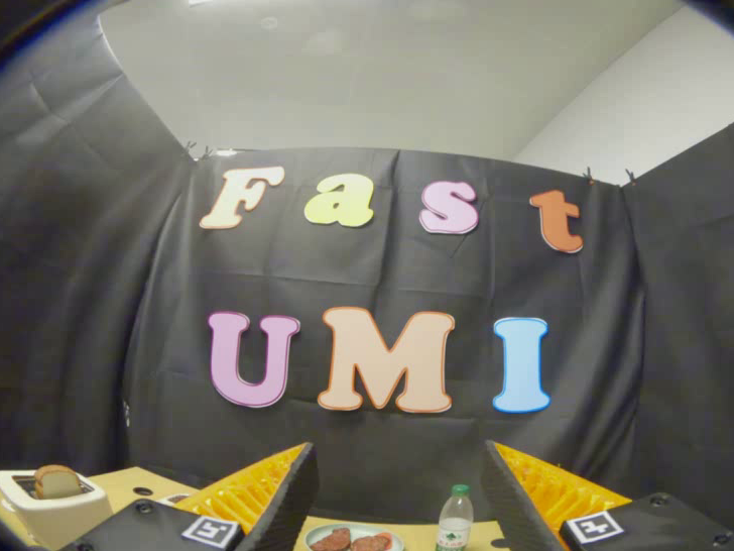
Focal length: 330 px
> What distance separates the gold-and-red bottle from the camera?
Not in view
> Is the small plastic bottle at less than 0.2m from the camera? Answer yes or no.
No
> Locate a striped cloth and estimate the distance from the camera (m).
No striped cloth visible
